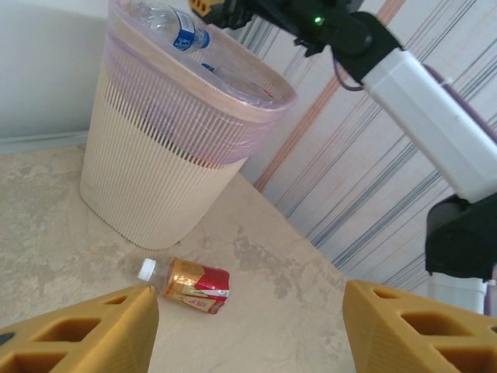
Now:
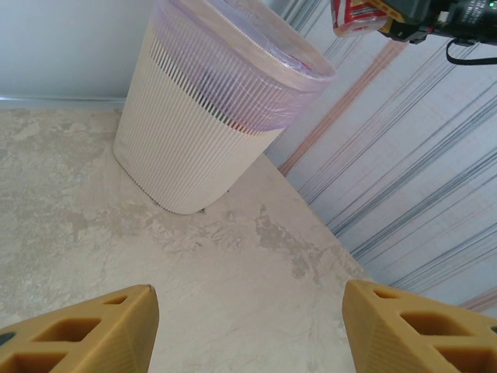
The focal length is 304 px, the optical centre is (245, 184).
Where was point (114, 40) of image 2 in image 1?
[71, 74]
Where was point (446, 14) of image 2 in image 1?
moved
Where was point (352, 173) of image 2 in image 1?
[326, 183]
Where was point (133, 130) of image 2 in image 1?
[95, 171]
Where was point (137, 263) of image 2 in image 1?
hidden
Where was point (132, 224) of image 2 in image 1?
[103, 268]
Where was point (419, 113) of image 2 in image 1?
[384, 121]
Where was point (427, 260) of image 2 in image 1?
[407, 262]
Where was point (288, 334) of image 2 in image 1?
[274, 360]
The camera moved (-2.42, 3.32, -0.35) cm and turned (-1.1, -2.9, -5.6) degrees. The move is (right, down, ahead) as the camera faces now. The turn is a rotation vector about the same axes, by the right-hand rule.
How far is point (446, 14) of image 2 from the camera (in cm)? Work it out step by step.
Match in image 1: it moved, so can't triangulate
Estimated depth ≈ 31.2 cm
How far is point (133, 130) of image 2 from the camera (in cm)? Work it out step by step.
Match in image 1: (95, 171)
Lens distortion: small
Without the rotation = (95, 171) rotated by (1.1, 2.9, 5.6) degrees = (116, 152)
Shift in y = 152 − 130 = 22 px
Pixels from centre = 152 − 184 = -32 px
Depth = (focal length × move down − pixels from centre × move ahead) / shift = (304 × 3.32 − (-32) × (-0.35)) / 22 = (1009.28 − 11.2) / 22 = 998.08 / 22 = 45.4 cm
